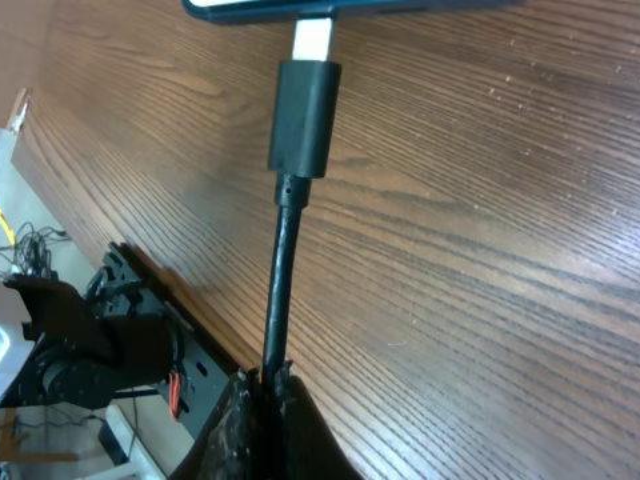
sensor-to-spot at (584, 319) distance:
24 cm
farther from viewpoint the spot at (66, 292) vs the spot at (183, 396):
the spot at (183, 396)
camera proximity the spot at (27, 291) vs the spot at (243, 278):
the spot at (27, 291)
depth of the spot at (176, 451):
173 cm
